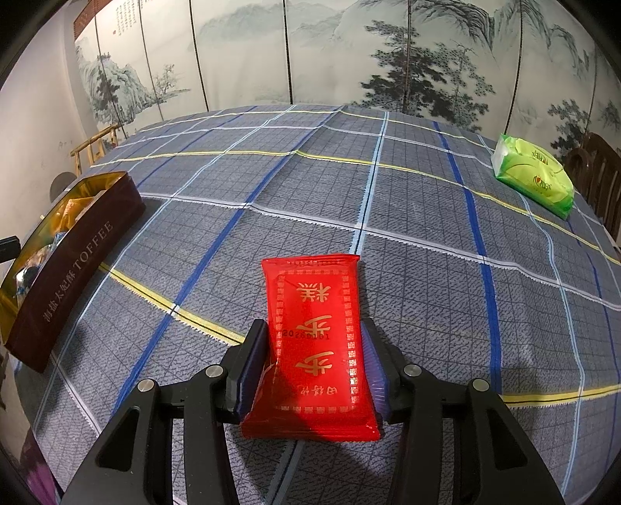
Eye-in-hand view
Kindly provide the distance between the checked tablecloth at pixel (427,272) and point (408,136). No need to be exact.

The distance of the checked tablecloth at pixel (427,272) from point (408,136) is about 27 cm.

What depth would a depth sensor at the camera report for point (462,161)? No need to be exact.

In camera coordinates, point (462,161) has a depth of 27 cm.

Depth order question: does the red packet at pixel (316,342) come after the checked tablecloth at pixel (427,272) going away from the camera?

no

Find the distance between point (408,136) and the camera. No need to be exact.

The depth of point (408,136) is 31 cm.

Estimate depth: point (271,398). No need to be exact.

The depth at point (271,398) is 10 cm.

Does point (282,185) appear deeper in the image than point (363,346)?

yes

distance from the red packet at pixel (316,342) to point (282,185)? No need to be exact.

The estimated distance from point (282,185) to the red packet at pixel (316,342) is 16 cm.

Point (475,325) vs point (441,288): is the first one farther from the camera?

no

